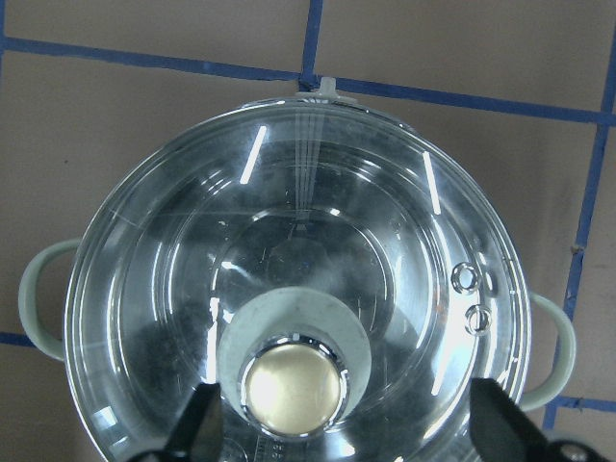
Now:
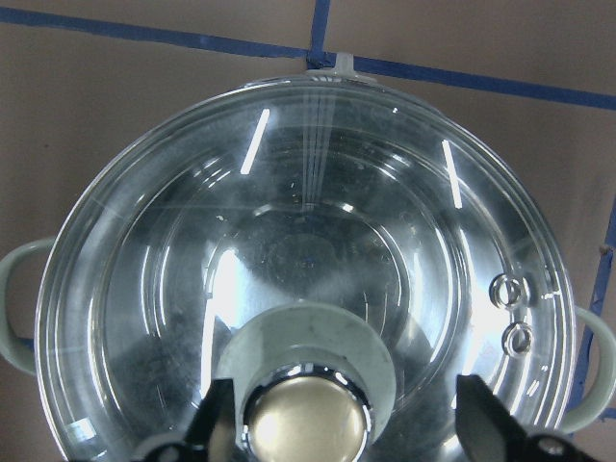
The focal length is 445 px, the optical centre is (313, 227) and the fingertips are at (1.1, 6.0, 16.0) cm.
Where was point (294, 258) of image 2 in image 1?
[289, 259]
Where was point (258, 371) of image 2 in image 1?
[253, 343]
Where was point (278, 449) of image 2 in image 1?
[268, 403]
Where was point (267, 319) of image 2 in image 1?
[260, 300]
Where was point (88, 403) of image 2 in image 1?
[110, 392]
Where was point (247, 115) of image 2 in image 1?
[244, 131]
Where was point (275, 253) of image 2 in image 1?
[272, 254]
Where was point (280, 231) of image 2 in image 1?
[276, 234]
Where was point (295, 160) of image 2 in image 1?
[289, 170]
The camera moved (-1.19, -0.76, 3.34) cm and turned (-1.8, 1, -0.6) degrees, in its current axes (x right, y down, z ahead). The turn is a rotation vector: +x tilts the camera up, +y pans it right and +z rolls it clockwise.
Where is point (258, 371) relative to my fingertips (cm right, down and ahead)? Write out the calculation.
Match in image 1: (253, 343)
Lens distortion: small
With the camera's turn undone = (253, 343) rotated by (1.8, -1, 0.6) degrees = (244, 328)
Shift in y = 328 - 371 = -43 px
Pixels from centre = 328 - 227 = 101 px
Depth = (focal length · move down - pixels from centre · move ahead) / shift = (445 · (-0.76) - 101 · 3.34) / (-43) = (-338.2 - 337.34) / (-43) = -675.54 / (-43) = 15.7 cm
Right of the camera = (x - centre x) · depth / focal length = (258 - 313) · 15.7 / 445 = -1.9 cm
Down from the camera = (y - centre y) · depth / focal length = (371 - 227) · 15.7 / 445 = 5.1 cm
From the fingertips = (right, down, depth) - fingertips = (-1.9, 5.1, 15.7) - (1.1, 6.0, 16.0) = (-3.0, -0.9, -0.3) cm
Between the fingers? maybe
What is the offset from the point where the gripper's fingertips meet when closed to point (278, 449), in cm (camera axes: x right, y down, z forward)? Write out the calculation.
Match in image 1: (268, 403)
Lens distortion: small
With the camera's turn undone = (268, 403) rotated by (1.8, -1, 0.6) degrees = (259, 387)
Shift in y = 387 - 449 = -62 px
Pixels from centre = 387 - 227 = 160 px
Depth = (focal length · move down - pixels from centre · move ahead) / shift = (445 · (-0.76) - 160 · 3.34) / (-62) = (-338.2 - 534.4) / (-62) = -872.6 / (-62) = 14.1 cm
Right of the camera = (x - centre x) · depth / focal length = (278 - 313) · 14.1 / 445 = -1.1 cm
Down from the camera = (y - centre y) · depth / focal length = (449 - 227) · 14.1 / 445 = 7.0 cm
From the fingertips = (right, down, depth) - fingertips = (-1.1, 7.0, 14.1) - (1.1, 6.0, 16.0) = (-2.2, 1.0, -1.9) cm
Between the fingers? maybe
